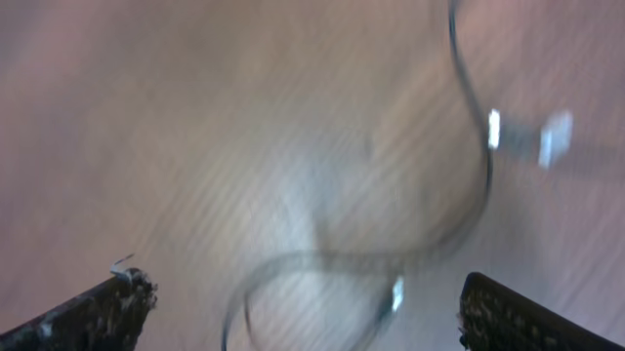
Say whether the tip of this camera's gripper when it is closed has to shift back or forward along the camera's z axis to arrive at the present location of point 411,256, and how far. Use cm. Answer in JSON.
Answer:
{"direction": "forward", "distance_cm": 14.0}

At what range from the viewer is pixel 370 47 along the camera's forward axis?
261mm

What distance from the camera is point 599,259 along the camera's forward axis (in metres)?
0.210

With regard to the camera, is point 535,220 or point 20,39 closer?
point 535,220

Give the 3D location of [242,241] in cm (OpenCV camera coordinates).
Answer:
(-5.6, 5.6, 26.4)

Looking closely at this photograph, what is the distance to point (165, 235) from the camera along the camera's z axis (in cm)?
27.9

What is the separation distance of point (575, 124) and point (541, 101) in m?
0.027

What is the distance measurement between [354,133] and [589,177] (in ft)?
0.543

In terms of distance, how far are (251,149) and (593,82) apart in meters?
0.260

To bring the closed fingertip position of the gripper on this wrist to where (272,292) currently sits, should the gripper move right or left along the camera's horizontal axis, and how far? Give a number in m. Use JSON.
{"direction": "left", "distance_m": 0.029}

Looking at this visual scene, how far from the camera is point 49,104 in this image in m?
0.326

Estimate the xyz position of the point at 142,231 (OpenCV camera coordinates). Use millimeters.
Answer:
(-151, 52, 285)

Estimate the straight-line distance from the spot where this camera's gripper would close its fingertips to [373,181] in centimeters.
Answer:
16.3

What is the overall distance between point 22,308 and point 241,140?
269 mm

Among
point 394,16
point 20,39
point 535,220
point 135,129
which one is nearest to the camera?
point 535,220

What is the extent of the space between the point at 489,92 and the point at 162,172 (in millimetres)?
281

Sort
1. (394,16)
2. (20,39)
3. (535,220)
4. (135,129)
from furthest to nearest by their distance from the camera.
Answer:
(20,39), (135,129), (394,16), (535,220)

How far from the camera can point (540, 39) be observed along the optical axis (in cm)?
23.4

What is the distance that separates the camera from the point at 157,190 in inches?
11.28

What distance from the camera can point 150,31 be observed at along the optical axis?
31.0 centimetres

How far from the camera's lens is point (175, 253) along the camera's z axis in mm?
275

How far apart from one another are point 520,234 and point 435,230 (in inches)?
2.27

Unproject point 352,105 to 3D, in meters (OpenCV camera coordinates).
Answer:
(0.034, -0.055, 0.258)

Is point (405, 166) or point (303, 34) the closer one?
point (405, 166)

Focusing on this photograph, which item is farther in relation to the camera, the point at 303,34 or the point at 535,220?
the point at 303,34

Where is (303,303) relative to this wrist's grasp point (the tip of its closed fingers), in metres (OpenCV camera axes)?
(-0.005, 0.067, 0.152)

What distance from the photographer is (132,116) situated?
30.2 cm
